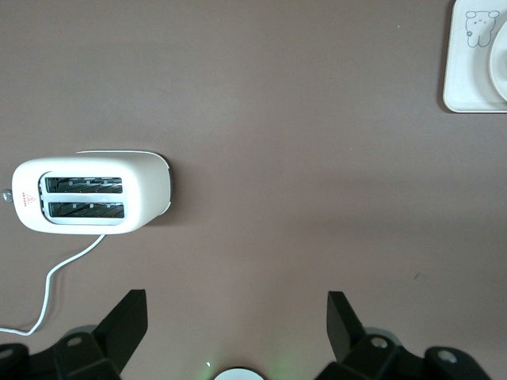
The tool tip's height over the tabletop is 48.8 cm.
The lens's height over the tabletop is 63.7 cm.
